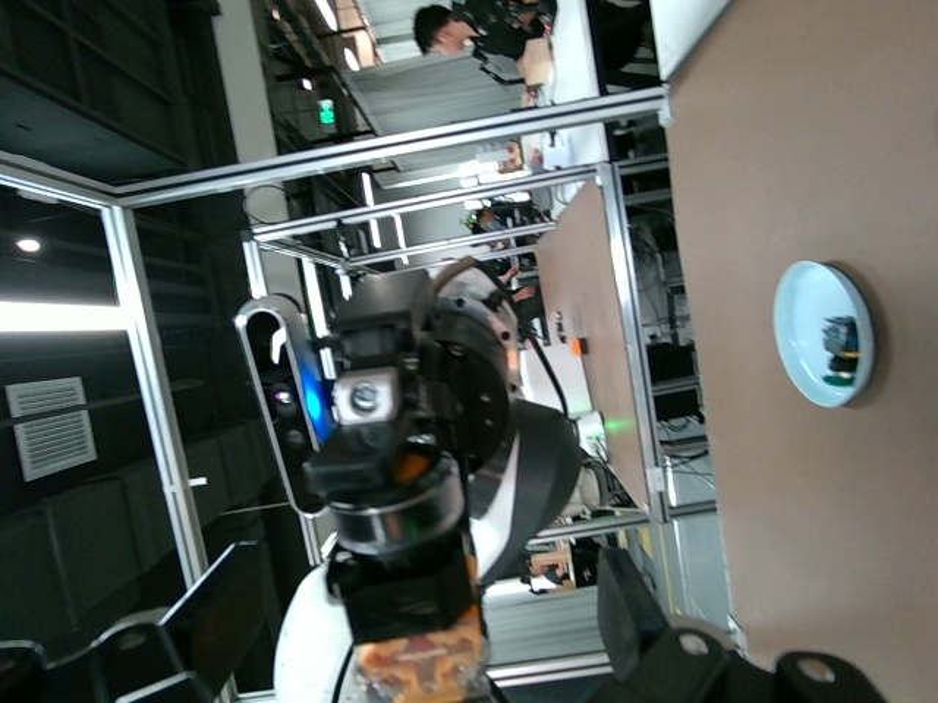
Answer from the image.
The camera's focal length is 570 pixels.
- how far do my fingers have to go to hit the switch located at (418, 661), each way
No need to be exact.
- Left: 0 cm / down: 2 cm / back: 2 cm
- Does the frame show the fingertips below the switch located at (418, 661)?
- No
